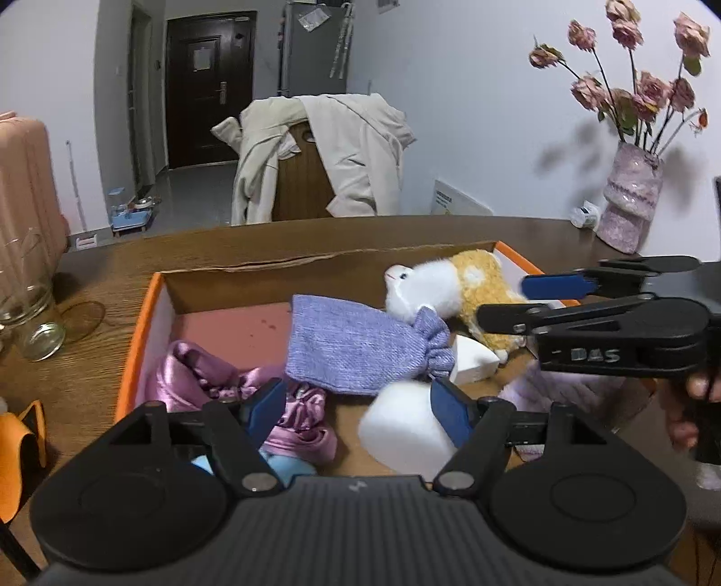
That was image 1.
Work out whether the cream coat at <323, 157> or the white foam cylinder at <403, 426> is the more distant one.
The cream coat.
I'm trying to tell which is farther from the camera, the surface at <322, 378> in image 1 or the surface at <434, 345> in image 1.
The surface at <434, 345> in image 1.
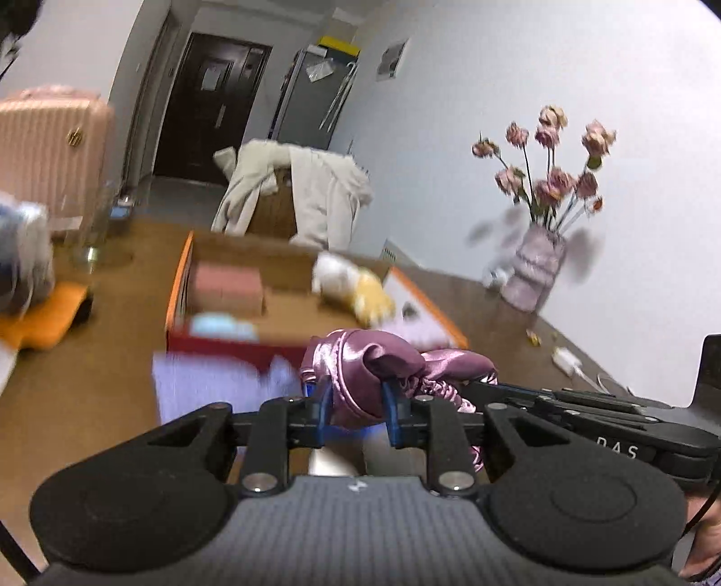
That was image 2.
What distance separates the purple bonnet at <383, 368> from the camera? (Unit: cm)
15.1 centimetres.
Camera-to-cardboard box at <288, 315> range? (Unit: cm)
44.8 centimetres.
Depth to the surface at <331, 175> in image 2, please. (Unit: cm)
117.6 centimetres.
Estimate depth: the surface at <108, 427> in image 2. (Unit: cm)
20.0 centimetres.
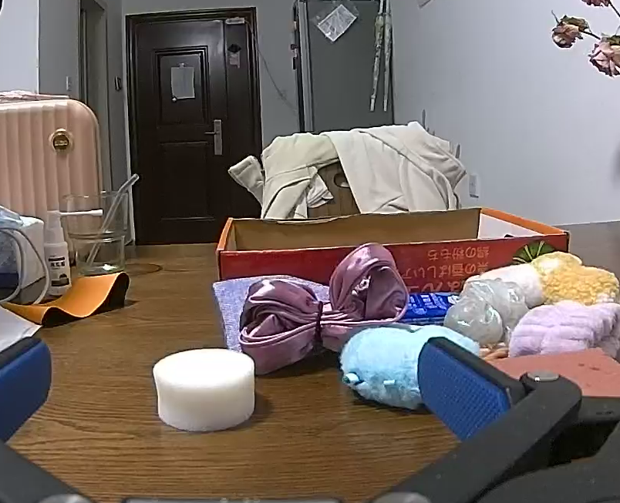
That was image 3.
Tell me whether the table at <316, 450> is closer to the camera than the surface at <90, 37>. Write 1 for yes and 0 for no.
1
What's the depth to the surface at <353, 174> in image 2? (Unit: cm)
118.9 centimetres.
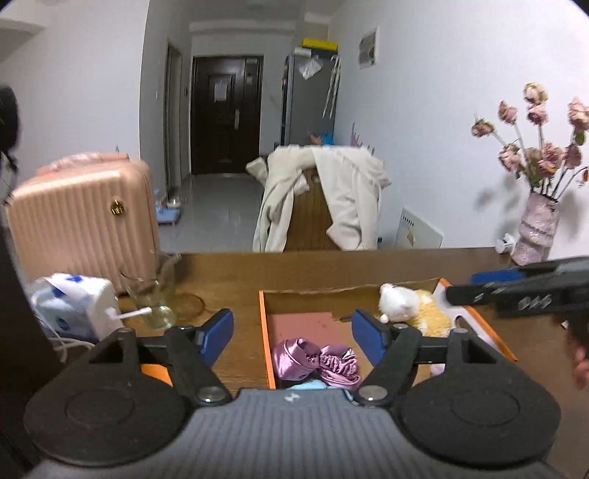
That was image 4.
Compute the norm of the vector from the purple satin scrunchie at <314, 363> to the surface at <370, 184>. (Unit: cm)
93.7 centimetres.
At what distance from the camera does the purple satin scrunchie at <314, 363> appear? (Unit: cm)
30.5 centimetres.
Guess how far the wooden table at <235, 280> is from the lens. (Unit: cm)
53.5 centimetres.
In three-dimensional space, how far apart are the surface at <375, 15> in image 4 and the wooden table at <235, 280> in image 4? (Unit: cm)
230.3 centimetres.
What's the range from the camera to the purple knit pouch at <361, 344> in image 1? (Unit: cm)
22.6 centimetres.
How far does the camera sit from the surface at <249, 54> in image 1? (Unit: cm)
322.2 centimetres.
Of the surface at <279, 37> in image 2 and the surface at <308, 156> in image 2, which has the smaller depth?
The surface at <308, 156> in image 2.
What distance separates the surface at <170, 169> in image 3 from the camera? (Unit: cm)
492.2 centimetres.
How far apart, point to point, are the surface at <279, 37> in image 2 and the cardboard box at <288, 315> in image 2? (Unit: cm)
470.1 centimetres.
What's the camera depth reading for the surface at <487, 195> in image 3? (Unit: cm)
211.9 centimetres.
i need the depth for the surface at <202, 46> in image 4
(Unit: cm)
342.4 centimetres.
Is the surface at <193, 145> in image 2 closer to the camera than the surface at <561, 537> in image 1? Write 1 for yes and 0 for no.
0
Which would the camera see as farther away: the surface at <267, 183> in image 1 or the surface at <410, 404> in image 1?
The surface at <267, 183> in image 1.
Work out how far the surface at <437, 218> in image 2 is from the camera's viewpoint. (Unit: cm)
141.0 centimetres.
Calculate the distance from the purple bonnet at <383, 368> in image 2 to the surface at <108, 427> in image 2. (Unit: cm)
22.7 centimetres.
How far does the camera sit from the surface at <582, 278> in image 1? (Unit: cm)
18.5 centimetres.
